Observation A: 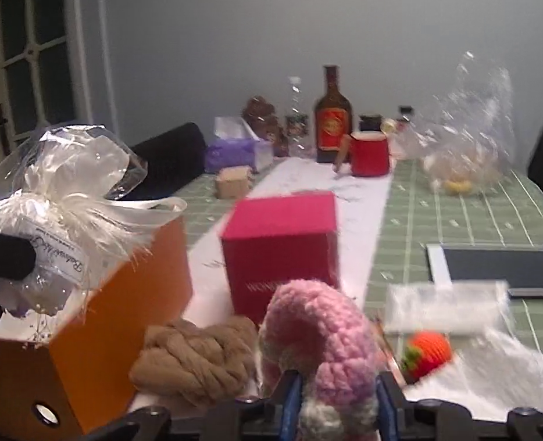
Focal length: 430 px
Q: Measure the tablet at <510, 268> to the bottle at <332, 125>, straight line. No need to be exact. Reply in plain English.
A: Roughly 66 centimeters in a straight line.
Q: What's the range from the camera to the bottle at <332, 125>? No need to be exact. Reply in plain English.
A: It's about 108 centimeters away.
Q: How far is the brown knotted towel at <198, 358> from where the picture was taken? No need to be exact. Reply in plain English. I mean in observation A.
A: Depth: 35 centimeters.
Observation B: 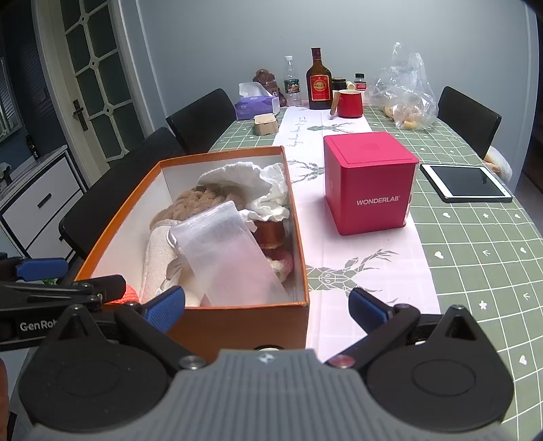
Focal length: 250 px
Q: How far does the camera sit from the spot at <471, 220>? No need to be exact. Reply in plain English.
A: That's 35 centimeters.
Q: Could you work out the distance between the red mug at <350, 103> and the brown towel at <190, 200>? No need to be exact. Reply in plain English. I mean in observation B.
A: Looks like 69 centimeters.
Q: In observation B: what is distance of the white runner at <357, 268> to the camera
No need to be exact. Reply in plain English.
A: Roughly 33 centimeters from the viewpoint.
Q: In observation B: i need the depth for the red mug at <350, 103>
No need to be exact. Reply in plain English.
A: Maybe 76 centimeters.
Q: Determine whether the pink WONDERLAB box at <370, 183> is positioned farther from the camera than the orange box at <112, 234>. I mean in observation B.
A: Yes.
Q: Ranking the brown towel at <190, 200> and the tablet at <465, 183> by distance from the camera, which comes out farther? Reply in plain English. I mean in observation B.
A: The tablet is the farther one.
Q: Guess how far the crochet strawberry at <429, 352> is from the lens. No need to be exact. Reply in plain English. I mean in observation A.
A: 35 centimeters, roughly.
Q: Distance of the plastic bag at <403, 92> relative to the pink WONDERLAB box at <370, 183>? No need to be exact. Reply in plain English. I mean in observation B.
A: The distance is about 57 centimeters.
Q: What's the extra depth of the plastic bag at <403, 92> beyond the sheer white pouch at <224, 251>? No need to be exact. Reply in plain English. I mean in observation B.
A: The gap is 38 centimeters.
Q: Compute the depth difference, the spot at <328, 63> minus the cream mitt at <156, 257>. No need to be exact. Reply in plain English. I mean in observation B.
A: The gap is 65 centimeters.
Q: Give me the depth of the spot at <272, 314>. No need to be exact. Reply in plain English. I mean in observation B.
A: Close to 17 centimeters.
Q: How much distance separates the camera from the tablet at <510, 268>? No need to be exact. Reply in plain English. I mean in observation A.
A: About 52 centimeters from the camera.
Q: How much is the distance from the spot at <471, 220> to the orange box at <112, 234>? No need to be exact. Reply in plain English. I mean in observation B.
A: Somewhere around 56 centimeters.
